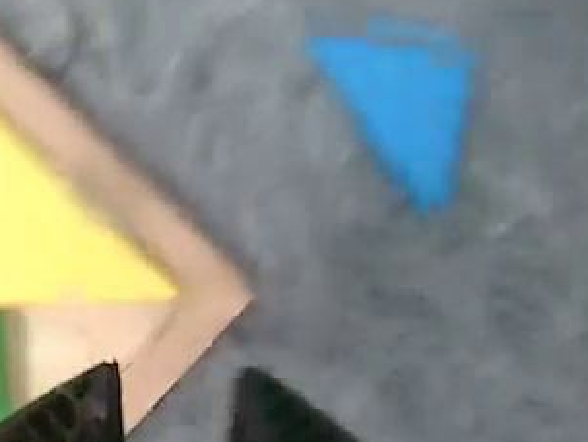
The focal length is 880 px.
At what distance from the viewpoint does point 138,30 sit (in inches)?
7.21

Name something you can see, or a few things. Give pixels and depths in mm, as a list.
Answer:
- blue triangle [404, 109]: 190 mm

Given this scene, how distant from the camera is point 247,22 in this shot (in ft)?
0.617

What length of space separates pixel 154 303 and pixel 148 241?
0.014 metres

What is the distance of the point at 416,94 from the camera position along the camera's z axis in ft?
0.626

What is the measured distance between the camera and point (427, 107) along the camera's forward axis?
191mm

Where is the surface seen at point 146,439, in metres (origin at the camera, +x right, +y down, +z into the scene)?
(-0.032, 0.048, 0.191)

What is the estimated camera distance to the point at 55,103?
0.570 feet

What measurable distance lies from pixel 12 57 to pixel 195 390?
8.1cm

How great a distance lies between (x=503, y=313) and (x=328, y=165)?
0.171 ft

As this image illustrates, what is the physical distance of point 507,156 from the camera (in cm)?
20.3

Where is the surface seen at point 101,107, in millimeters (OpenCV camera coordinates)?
(-40, -24, 183)

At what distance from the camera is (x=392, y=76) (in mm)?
190

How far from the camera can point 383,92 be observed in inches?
7.49

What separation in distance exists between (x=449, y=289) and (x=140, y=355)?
0.070 metres
